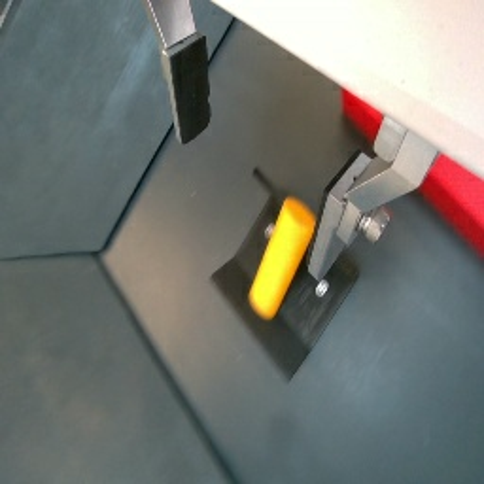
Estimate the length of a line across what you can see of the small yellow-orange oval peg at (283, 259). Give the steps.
Real size ~ 3.2 cm
Endpoints: (266, 253), (298, 265)
Size in pixels = sqrt((298 - 266)**2 + (265 - 253)**2) = 34 px
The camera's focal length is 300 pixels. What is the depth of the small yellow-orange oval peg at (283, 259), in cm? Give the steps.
Depth = focal length * real size / size in pixels = 300 * 3.2 / 34 = 28.2 cm
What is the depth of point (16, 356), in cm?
35.9
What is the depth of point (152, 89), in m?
0.398
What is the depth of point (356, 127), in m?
0.328
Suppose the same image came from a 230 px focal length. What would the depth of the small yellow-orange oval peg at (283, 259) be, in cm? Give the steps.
Depth = focal length * real size / size in pixels = 230 * 3.2 / 34 = 21.6 cm
